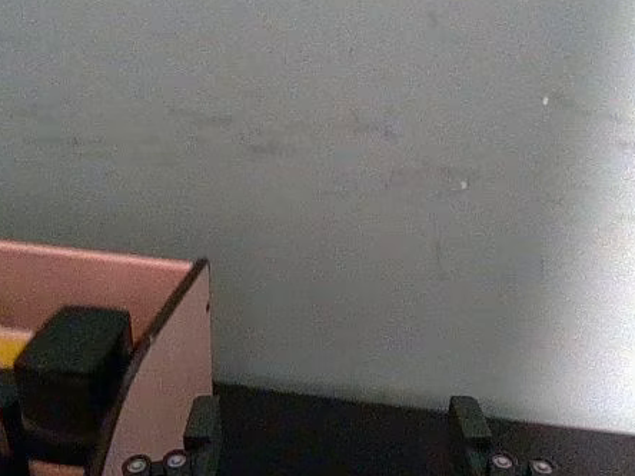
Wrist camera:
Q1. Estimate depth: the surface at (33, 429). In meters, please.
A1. Close to 0.180 m.

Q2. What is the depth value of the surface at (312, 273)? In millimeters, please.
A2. That's 364 mm.

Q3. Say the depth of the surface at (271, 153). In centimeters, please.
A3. Approximately 33.5 cm.

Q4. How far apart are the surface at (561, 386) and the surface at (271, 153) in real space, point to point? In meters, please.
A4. My estimate is 0.245 m.

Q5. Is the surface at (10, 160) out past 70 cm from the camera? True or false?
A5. false

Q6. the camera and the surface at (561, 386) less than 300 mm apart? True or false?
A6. false

